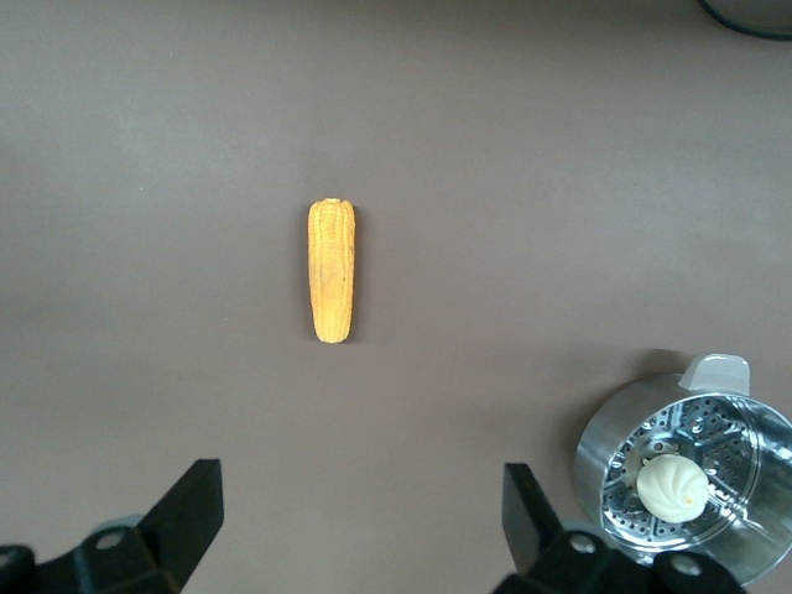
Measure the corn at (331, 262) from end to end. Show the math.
Actual span ~ 15.7 cm
Endpoints: (331, 198), (331, 342)
Span in the image = 342 - 198 = 144 px
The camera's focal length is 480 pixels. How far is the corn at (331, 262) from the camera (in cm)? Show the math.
Distance = focal length * actual span / span in the image = 480 * 15.7 / 144 = 52.3 cm
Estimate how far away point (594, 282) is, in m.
0.566
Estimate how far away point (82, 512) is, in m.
0.588
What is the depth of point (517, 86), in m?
0.531
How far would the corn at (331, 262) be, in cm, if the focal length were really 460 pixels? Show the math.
Distance = focal length * actual span / span in the image = 460 * 15.7 / 144 = 50.2 cm
